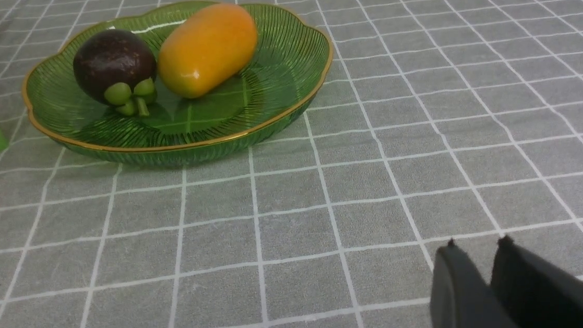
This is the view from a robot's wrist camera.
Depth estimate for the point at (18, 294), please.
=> 27.0 cm
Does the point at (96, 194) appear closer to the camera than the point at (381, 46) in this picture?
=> yes
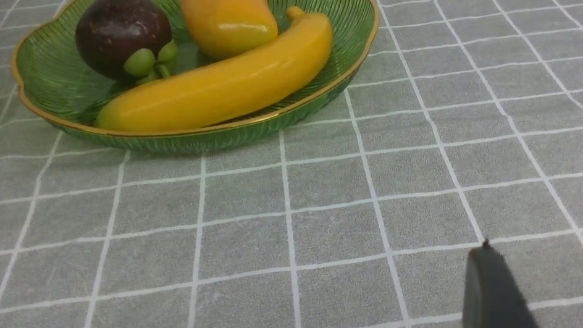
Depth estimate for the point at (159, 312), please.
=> 26.8 cm
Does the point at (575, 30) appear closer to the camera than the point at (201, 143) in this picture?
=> no
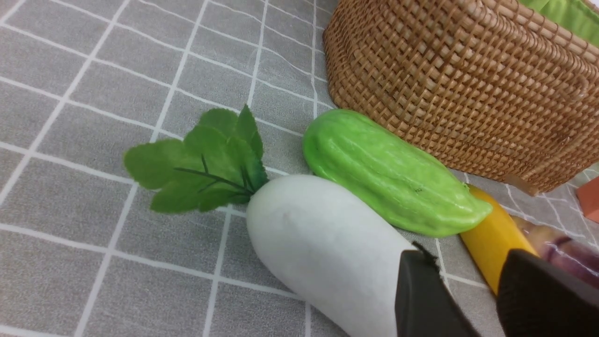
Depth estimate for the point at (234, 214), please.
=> 23.5 cm
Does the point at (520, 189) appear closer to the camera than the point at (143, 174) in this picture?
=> no
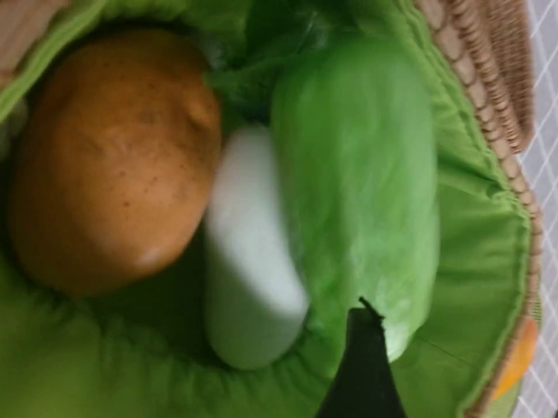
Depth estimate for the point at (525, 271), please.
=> 25.5 cm
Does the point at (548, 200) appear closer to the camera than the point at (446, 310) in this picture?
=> no
